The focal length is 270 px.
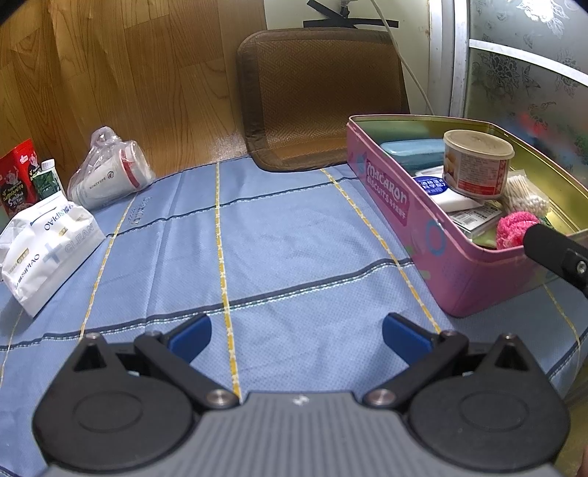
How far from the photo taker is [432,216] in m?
0.188

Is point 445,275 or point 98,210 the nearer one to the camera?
point 445,275

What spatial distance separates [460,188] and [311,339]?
230 millimetres

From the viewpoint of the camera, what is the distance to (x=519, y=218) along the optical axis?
198 mm

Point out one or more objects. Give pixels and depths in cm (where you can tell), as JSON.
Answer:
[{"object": "pink macaron tin", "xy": [401, 217], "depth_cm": 24.6}, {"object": "small green bottle", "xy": [46, 180]}, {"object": "red packet", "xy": [17, 173]}, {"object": "round tub", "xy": [476, 165], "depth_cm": 23.3}, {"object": "white soap box", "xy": [441, 193], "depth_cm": 27.3}, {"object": "brown mat", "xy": [323, 99], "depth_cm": 49.9}]

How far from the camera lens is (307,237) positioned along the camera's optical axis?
277 millimetres

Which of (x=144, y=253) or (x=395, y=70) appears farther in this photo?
(x=395, y=70)

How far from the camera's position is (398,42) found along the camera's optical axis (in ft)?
1.624

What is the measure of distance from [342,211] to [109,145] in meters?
0.435

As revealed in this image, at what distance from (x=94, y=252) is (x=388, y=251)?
0.354 meters

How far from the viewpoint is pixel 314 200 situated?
0.330 metres

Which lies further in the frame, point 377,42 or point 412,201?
point 377,42

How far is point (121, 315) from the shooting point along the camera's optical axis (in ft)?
0.680

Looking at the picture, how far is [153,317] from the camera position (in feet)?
0.677

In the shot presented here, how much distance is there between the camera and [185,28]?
1.143 ft

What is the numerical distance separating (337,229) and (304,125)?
0.329m

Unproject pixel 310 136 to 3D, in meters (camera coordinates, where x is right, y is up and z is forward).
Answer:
(0.021, 0.223, 0.515)

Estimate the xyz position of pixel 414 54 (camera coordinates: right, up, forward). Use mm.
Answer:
(296, 500, 523)
